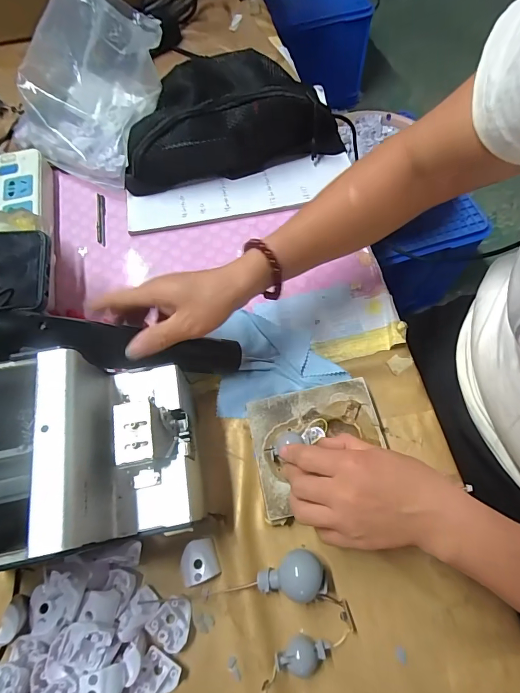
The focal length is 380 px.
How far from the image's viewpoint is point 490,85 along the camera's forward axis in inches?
9.22

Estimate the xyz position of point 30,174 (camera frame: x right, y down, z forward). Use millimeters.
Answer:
(-299, -225, 501)

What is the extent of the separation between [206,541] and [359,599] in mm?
137

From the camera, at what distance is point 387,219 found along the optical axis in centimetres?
34.3

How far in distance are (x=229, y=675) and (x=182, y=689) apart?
3.7cm

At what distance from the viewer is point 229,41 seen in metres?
0.66

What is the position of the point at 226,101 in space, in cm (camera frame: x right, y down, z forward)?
(-4.0, -29.4, 45.0)

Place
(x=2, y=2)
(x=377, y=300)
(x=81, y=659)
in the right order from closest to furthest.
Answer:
(x=81, y=659) < (x=377, y=300) < (x=2, y=2)

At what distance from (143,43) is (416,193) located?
38.1 cm

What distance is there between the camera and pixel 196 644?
12.71 inches

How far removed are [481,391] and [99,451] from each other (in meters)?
0.32

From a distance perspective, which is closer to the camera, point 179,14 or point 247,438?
point 247,438

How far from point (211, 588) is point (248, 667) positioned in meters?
0.06

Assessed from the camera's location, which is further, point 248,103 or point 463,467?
point 248,103

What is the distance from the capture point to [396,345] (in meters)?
0.40

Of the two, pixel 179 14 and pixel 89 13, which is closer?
pixel 89 13

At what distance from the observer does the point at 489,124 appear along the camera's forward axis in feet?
0.79

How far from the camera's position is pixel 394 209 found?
1.105 feet

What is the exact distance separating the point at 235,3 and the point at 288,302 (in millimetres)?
664

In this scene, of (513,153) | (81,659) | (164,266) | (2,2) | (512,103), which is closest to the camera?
(512,103)

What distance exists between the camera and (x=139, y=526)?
283mm

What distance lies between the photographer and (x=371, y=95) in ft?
5.72

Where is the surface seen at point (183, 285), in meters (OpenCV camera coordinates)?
(-0.060, -0.049, 0.306)
